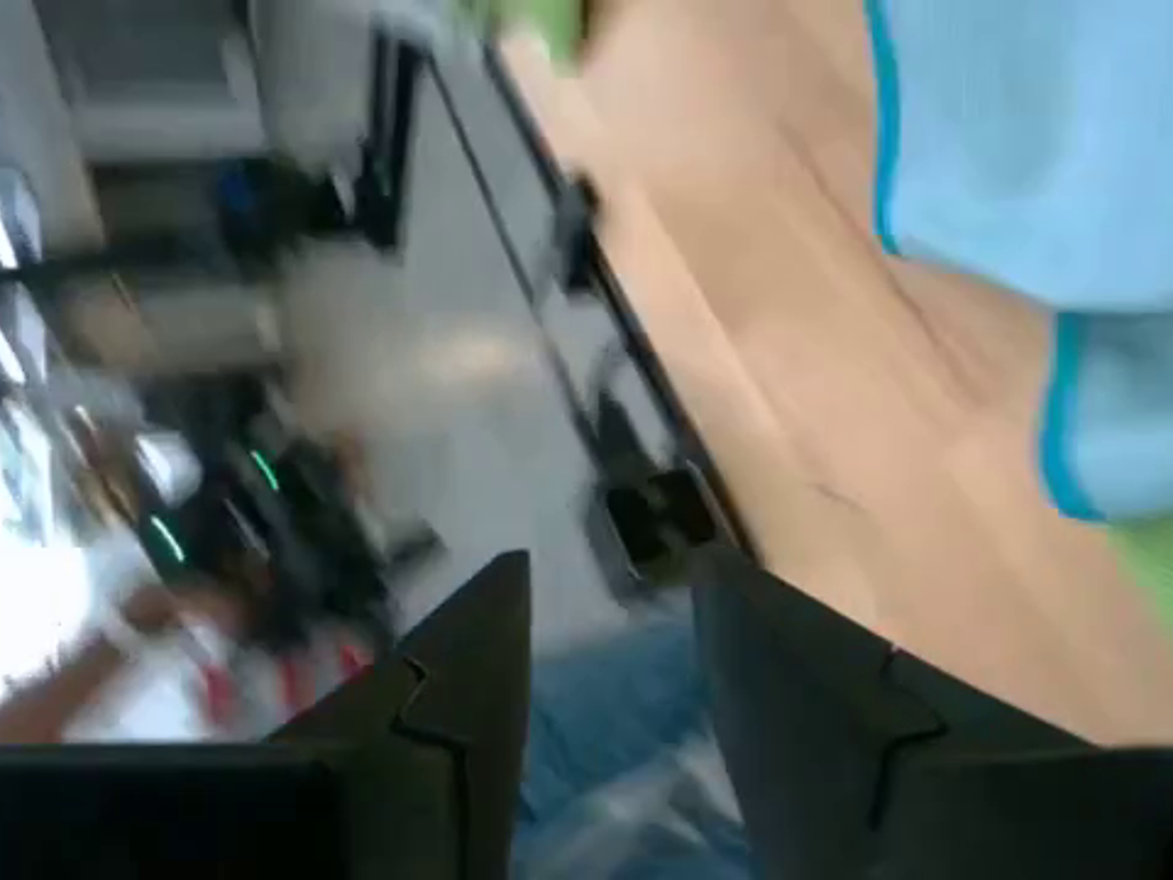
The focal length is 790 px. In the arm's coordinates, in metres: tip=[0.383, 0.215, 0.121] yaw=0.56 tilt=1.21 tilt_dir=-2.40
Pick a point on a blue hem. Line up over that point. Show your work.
Blue hem: pixel (1064, 490)
Where the gripper would land: (1100, 456)
Offset right in the image ≈ -0.003 m
Offset up in the image ≈ -0.009 m
Image right, in the arm's axes = (cos(yaw), sin(yaw)) = (cos(0.56), sin(0.56)) = (0.847, 0.531)
Image up, in the arm's axes = (-sin(yaw), cos(yaw)) = (-0.531, 0.847)
Move = offset right * image right + offset up * image up = -0.003 * (0.847, 0.531) + (-0.009) * (-0.531, 0.847) = (0.002, -0.009) m
Target = tip + move = (0.383, 0.215) + (0.002, -0.009) = (0.385, 0.206) m
Length of the move = sqrt(0.002^2 + (-0.009)^2) = 0.009 m
Lined up already (within 0.02 m)? 0.009 < 0.02, so yes
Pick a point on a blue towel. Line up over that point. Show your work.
Blue towel: pixel (1098, 121)
Where the gripper would land: (1100, 456)
Offset right in the image ≈ -0.035 m
Offset up in the image ≈ 0.050 m
Image right, in the arm's axes = (cos(yaw), sin(yaw)) = (cos(0.56), sin(0.56)) = (0.847, 0.531)
Image up, in the arm's axes = (-sin(yaw), cos(yaw)) = (-0.531, 0.847)
Move = offset right * image right + offset up * image up = -0.035 * (0.847, 0.531) + 0.050 * (-0.531, 0.847) = (-0.056, 0.024) m
Target = tip + move = (0.383, 0.215) + (-0.056, 0.024) = (0.327, 0.239) m
Length of the move = sqrt((-0.056)^2 + 0.024^2) = 0.061 m
Lined up already (within 0.02 m)? 0.061 >= 0.02, so no
